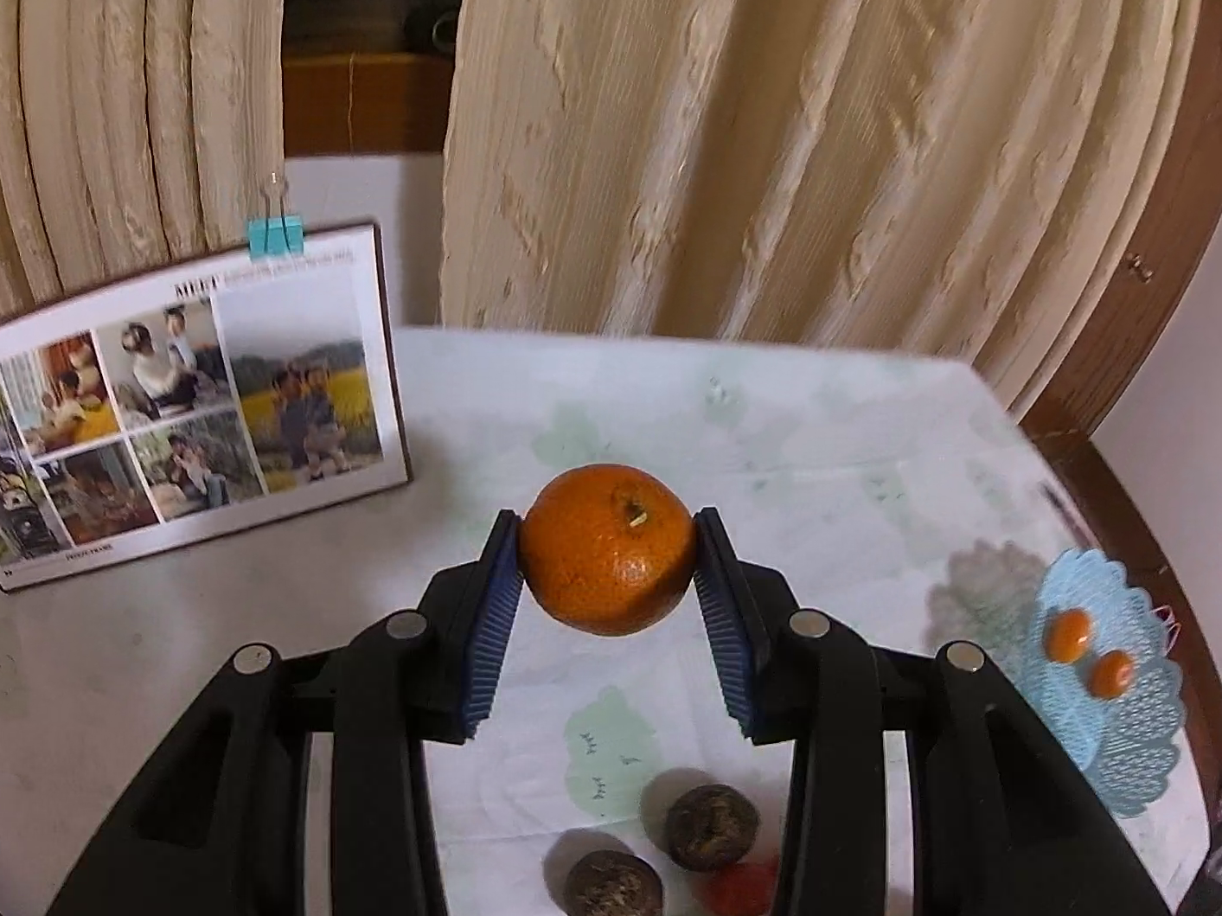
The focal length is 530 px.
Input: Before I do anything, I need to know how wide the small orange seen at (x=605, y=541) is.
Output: 3.6 centimeters
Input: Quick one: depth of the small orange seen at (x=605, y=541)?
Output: 10.1 centimeters
